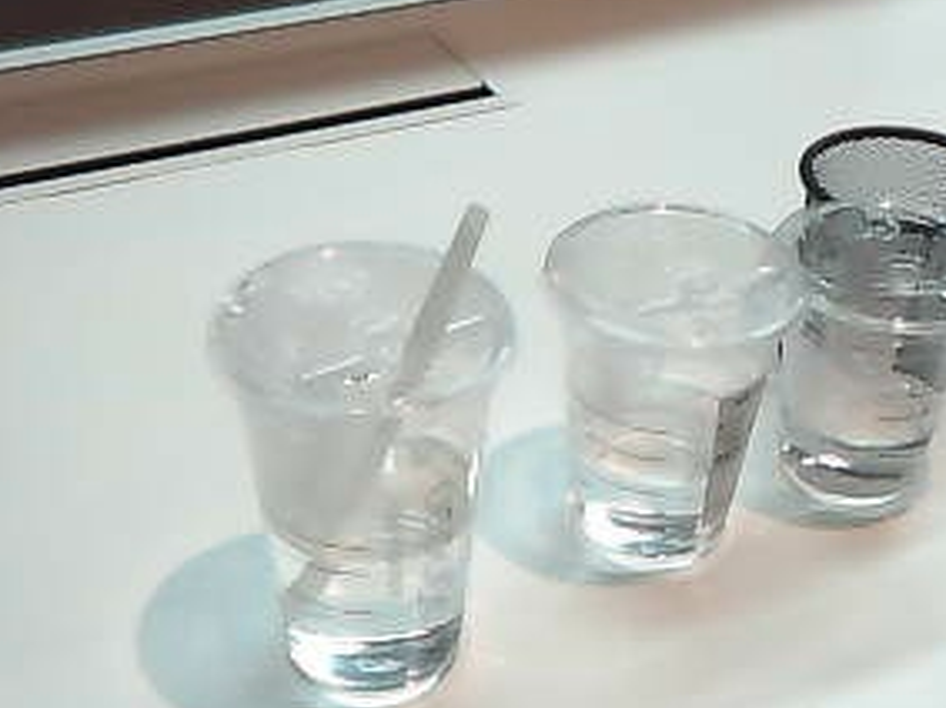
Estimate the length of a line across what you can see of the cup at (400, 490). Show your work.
Physical size ~ 15.9 cm
Edges: (338, 246), (447, 670)
Size in pixels = sqrt((447 - 338)**2 + (670 - 246)**2) = 438 px
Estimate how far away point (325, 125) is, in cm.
89.1
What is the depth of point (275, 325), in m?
0.473
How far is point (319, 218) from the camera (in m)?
0.808
